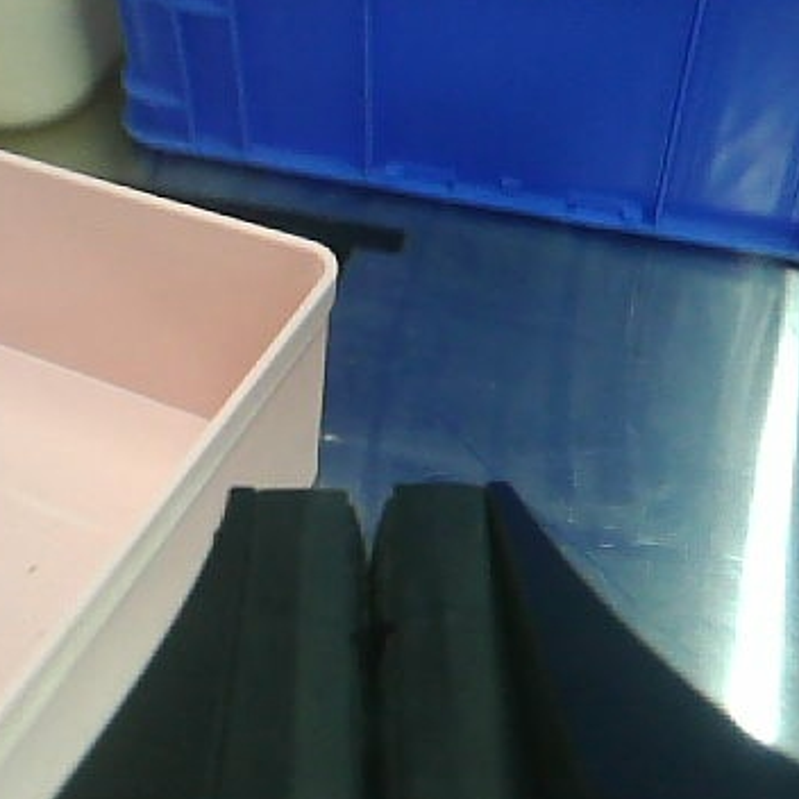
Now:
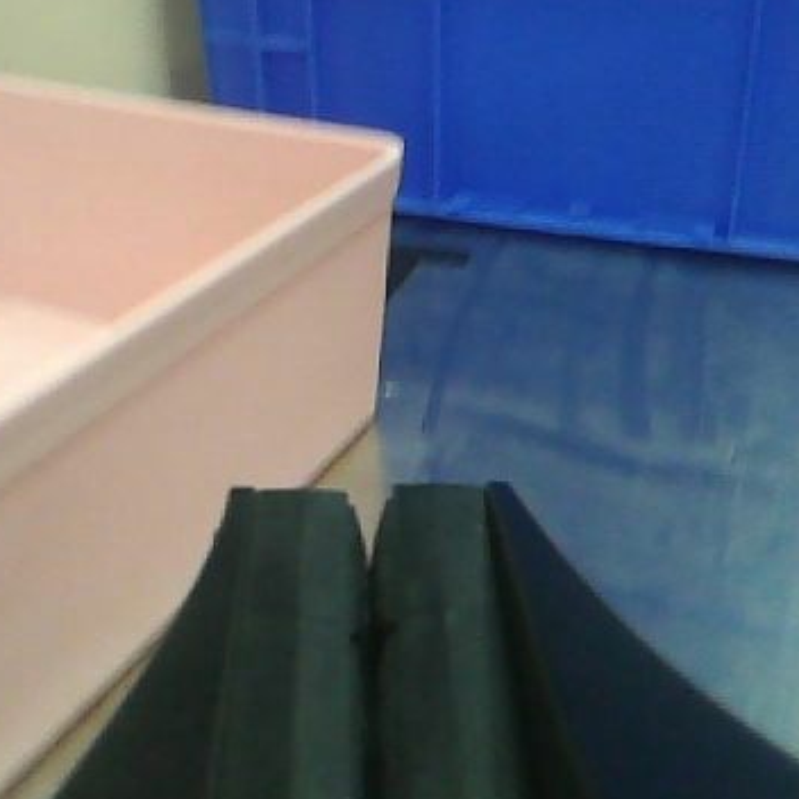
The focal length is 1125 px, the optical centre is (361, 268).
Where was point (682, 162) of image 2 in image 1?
[615, 145]
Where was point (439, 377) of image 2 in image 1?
[376, 414]
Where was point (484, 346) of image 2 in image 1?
[420, 368]
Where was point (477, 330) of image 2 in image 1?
[413, 345]
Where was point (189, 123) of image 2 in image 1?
[115, 193]
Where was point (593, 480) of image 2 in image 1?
hidden
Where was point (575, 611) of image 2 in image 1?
on the gripper
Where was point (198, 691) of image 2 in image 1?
on the gripper
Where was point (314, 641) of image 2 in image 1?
on the gripper
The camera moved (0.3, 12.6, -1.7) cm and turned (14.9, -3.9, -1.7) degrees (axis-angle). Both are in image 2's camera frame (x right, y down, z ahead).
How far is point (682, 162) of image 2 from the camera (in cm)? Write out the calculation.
In image 1: (615, 145)
Lens distortion: small
Corrected for the turn = (615, 145) rotated by (-14.9, 3.9, 1.7) degrees = (698, 449)
Shift in y = 449 - 162 = 287 px
Pixels from centre = 449 - 268 = 181 px
Depth = (focal length * move down - pixels from centre * move ahead) / shift = (1125 * 12.6 - 181 * (-1.7)) / 287 = (14175 - (-307.7)) / 287 = 14482.7 / 287 = 50.5 cm
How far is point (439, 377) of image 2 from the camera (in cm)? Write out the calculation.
In image 1: (376, 414)
Lens distortion: small
Corrected for the turn = (376, 414) rotated by (-14.9, 3.9, 1.7) degrees = (448, 732)
Shift in y = 732 - 377 = 355 px
Pixels from centre = 732 - 268 = 464 px
Depth = (focal length * move down - pixels from centre * move ahead) / shift = (1125 * 12.6 - 464 * (-1.7)) / 355 = (14175 - (-788.8)) / 355 = 14963.8 / 355 = 42.2 cm
